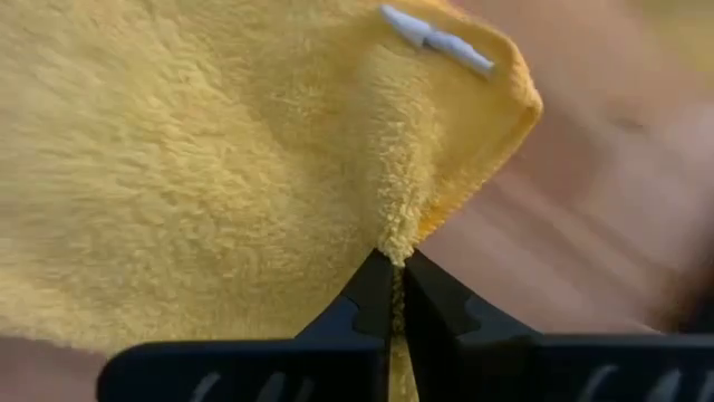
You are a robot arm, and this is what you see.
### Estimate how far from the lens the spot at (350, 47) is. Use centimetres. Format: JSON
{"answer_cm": 13.3}

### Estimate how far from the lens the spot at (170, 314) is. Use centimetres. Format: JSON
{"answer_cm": 12.8}

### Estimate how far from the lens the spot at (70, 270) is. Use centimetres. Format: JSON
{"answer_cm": 12.4}

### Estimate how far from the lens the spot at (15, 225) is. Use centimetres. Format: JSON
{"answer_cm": 12.0}

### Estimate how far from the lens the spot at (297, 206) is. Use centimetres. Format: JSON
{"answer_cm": 13.1}

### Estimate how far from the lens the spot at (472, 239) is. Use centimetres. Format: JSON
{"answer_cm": 15.9}

